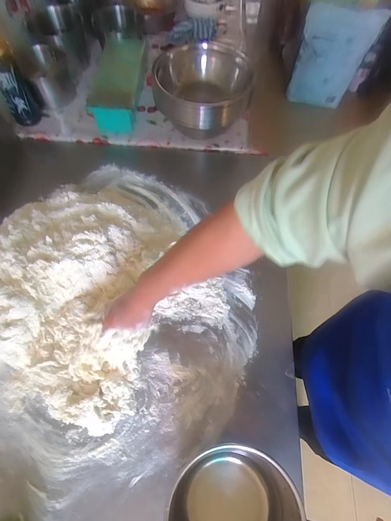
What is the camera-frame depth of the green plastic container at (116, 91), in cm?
76.4
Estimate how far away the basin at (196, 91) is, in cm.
72.0
